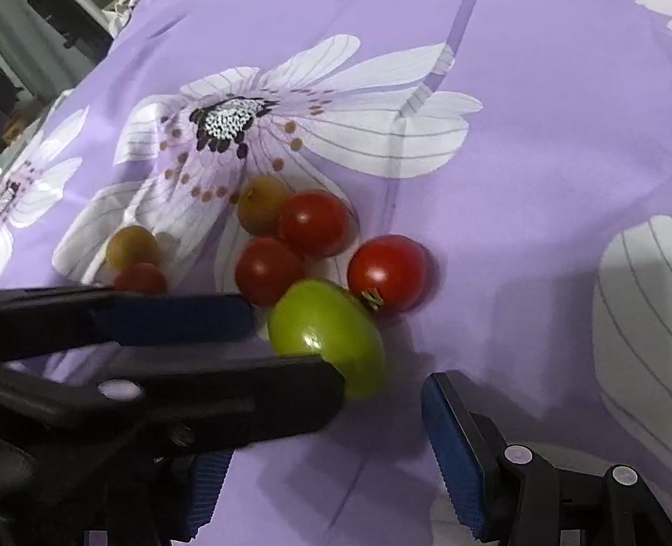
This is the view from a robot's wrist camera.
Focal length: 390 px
Q: Work out how far the spot at pixel 287,32 is from the camera's viewpoint. Roughly is fine.
A: around 284 millimeters
Q: distance from camera to the spot at pixel 511,191? Roughly is fine.
A: around 132 millimeters
Q: Guess how far the spot at pixel 411,52 is from the lens. Roughly is fine.
A: around 220 millimeters
Q: Could you work out the distance between the spot at pixel 313,381 and the spot at pixel 411,52? Roughly is fine.
A: around 224 millimeters
